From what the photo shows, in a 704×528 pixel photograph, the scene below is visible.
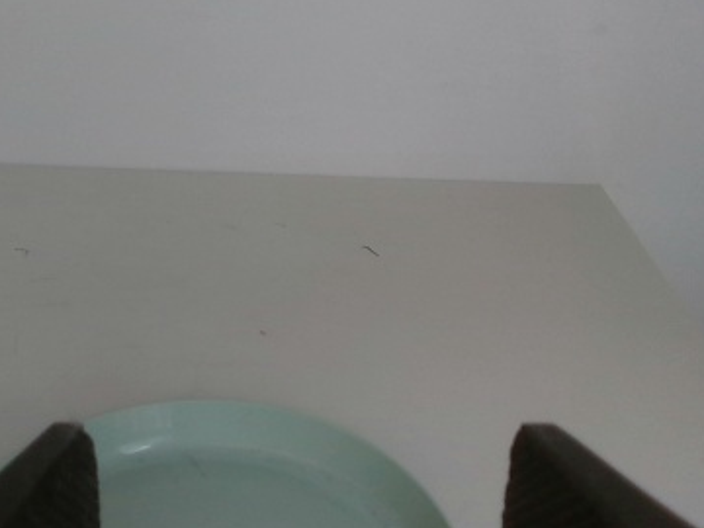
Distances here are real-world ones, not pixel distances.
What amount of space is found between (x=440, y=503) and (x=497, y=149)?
360 mm

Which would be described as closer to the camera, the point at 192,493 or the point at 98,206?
the point at 192,493

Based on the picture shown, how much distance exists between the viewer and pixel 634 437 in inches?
16.00

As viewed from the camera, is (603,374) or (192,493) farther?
(603,374)

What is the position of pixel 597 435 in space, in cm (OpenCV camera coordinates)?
(10.6, 7.5, 40.6)

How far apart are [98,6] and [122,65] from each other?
0.142 feet

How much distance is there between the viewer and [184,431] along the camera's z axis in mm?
367

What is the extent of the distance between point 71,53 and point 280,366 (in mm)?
314

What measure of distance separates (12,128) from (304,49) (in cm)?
22.6

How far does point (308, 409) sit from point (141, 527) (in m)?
0.104

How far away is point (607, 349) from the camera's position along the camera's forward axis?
0.472m

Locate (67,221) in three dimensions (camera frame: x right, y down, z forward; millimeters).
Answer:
(-188, -28, 568)

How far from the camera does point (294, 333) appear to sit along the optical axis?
1.518 feet

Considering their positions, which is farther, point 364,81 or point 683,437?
point 364,81

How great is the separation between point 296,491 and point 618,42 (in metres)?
0.420

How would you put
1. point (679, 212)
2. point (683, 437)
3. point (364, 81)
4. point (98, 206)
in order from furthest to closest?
point (679, 212), point (364, 81), point (98, 206), point (683, 437)

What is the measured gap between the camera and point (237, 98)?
24.94 inches

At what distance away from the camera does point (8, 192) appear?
606 millimetres

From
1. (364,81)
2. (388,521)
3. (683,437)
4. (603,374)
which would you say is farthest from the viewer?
(364,81)

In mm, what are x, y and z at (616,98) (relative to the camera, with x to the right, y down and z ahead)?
(184, -116, 648)

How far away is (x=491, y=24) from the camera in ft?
2.024

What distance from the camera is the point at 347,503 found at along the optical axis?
34.5 centimetres

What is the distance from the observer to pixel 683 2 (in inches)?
24.33
